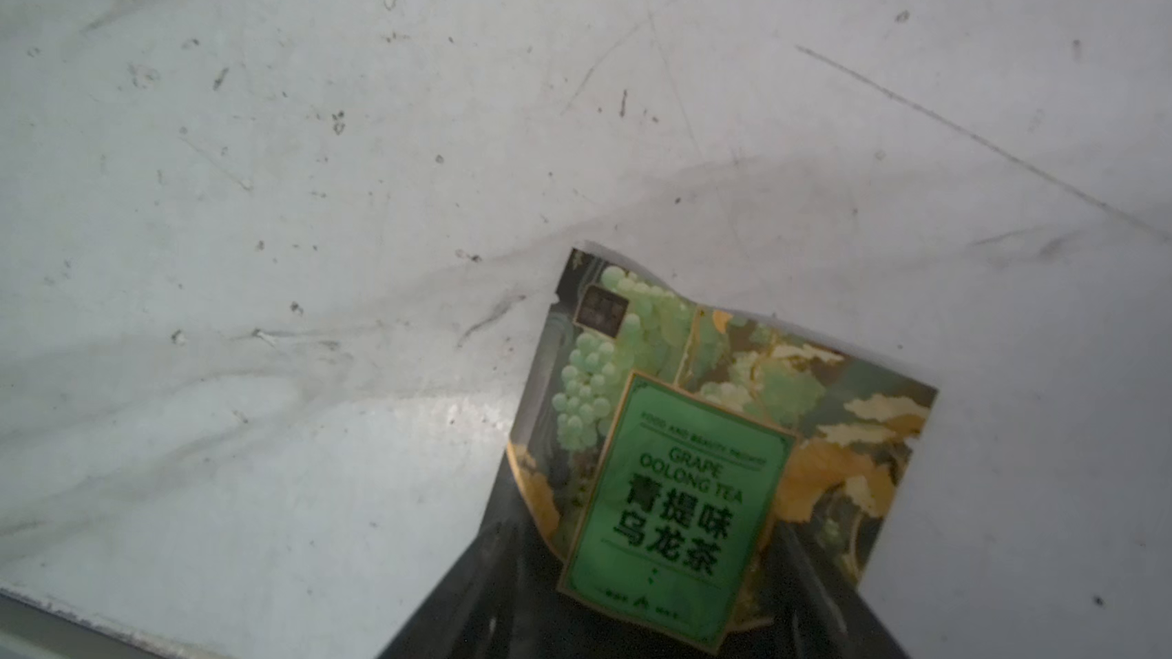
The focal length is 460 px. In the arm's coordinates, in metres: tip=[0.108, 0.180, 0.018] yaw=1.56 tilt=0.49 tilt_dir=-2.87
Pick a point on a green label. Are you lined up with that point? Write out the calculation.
Green label: pixel (691, 461)
Spot straight below the gripper: (646, 548)
Error right in the picture ≈ 0.009 m
Error up in the picture ≈ 0.017 m
Picture right, in the arm's axes = (cos(yaw), sin(yaw)) = (cos(1.56), sin(1.56)) = (0.011, 1.000)
Picture up, in the arm's axes = (-sin(yaw), cos(yaw)) = (-1.000, 0.011)
Move = error right × picture right + error up × picture up = 0.009 × (0.011, 1.000) + 0.017 × (-1.000, 0.011) = (-0.017, 0.009) m
New position = tip + move = (0.108, 0.180) + (-0.017, 0.009) = (0.091, 0.189) m
Length of the move = √((-0.017)² + 0.009²) = 0.019 m
Lined up (within 0.02 m)? 0.019 < 0.02, so yes
